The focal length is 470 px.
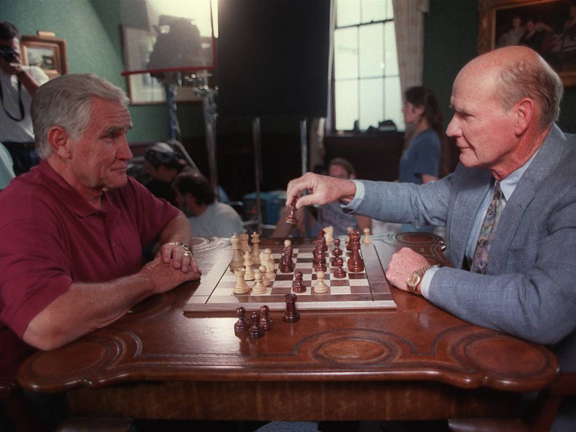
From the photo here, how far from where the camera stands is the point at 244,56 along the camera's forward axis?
358 centimetres

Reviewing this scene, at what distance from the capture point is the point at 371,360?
119 cm

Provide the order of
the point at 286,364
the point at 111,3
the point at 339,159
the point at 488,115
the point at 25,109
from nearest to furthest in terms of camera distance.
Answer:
the point at 286,364 < the point at 488,115 < the point at 25,109 < the point at 339,159 < the point at 111,3

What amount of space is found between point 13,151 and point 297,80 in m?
2.11

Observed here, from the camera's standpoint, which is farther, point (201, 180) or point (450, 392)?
point (201, 180)

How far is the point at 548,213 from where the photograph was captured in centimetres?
141

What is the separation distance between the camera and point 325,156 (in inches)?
281

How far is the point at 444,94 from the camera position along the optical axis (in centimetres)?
597

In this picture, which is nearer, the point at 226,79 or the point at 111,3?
the point at 226,79

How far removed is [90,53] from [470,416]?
17.5ft

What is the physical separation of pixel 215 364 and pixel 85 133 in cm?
100

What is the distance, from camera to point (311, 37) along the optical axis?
344cm

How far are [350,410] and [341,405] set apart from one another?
0.03m

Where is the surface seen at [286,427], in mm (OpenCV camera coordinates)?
(-10, 1079, 2416)

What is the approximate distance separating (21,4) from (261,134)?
456 centimetres

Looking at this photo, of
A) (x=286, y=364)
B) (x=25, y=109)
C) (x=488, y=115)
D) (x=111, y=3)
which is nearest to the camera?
(x=286, y=364)

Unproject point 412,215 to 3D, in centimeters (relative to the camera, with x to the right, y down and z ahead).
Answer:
(55, 0, 209)

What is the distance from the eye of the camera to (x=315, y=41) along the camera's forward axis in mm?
3440

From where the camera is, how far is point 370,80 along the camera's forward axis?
674 cm

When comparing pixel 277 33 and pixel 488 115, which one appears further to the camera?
pixel 277 33

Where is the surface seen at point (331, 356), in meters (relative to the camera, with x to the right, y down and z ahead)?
(0.11, 0.36, 1.21)

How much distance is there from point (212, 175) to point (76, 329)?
2905mm

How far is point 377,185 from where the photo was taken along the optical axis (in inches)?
80.0
